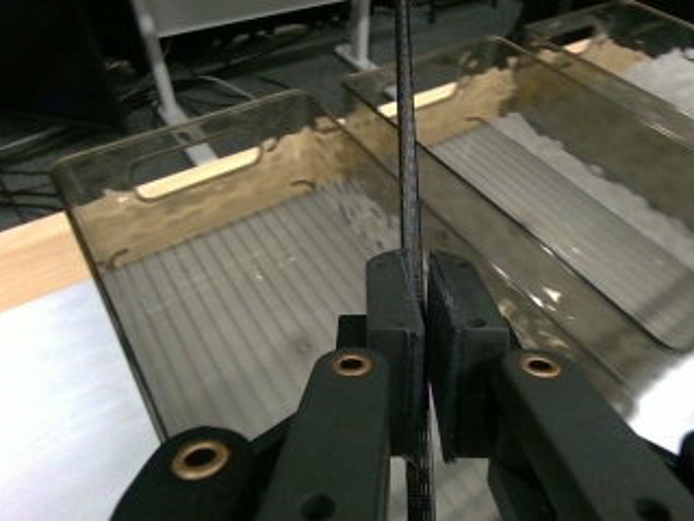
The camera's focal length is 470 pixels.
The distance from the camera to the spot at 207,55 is 186 cm.
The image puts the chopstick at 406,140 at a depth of 13 cm.
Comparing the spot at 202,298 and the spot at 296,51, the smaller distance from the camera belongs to the spot at 202,298.
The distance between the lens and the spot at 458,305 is 8 cm.
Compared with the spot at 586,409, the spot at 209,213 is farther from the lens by 26 cm.
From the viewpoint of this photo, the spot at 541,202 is 35 cm away.
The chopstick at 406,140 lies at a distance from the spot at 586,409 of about 9 cm.
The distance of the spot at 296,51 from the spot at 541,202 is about 178 cm.
